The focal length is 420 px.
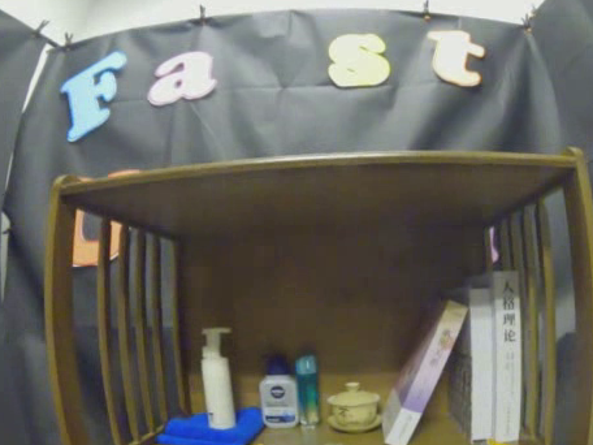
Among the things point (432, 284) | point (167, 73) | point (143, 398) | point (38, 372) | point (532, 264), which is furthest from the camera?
point (167, 73)

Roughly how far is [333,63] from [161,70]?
57.1 centimetres

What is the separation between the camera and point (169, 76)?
128.1cm

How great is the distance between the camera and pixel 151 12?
1.432 metres

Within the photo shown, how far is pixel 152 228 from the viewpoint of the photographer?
2.102ft

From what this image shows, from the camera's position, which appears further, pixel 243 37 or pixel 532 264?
pixel 243 37

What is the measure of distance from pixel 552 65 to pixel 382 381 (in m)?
1.284

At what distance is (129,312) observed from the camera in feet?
1.862

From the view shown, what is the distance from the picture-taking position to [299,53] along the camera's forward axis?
1279 millimetres

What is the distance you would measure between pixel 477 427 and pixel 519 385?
8.7 cm

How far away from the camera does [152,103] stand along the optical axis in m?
1.253

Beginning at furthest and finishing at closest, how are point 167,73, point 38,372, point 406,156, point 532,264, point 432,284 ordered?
point 167,73 > point 38,372 > point 432,284 > point 532,264 > point 406,156

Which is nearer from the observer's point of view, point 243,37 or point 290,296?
point 290,296

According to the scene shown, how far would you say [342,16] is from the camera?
1.328m

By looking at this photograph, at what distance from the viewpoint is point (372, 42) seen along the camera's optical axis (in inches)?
50.37

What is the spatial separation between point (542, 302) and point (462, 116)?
93.4 centimetres

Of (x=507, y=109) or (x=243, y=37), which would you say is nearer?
(x=507, y=109)

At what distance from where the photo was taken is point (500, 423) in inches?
17.54

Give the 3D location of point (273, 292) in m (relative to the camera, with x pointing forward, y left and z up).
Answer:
(0.712, 0.041, -0.135)

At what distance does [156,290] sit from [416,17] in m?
1.351

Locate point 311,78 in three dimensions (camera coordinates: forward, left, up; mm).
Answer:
(1248, -29, 520)

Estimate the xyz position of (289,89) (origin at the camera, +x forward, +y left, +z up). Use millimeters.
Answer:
(1239, 36, 474)

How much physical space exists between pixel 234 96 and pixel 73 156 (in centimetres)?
56.5
